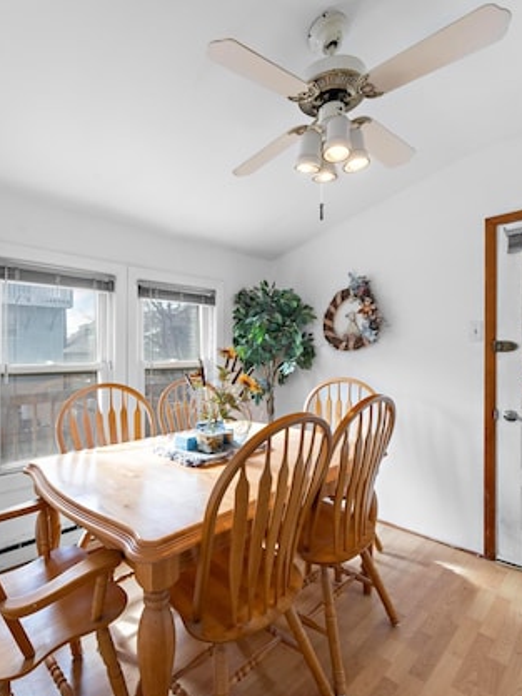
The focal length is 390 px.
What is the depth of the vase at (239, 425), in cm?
211.7
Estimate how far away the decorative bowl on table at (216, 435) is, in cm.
183.7
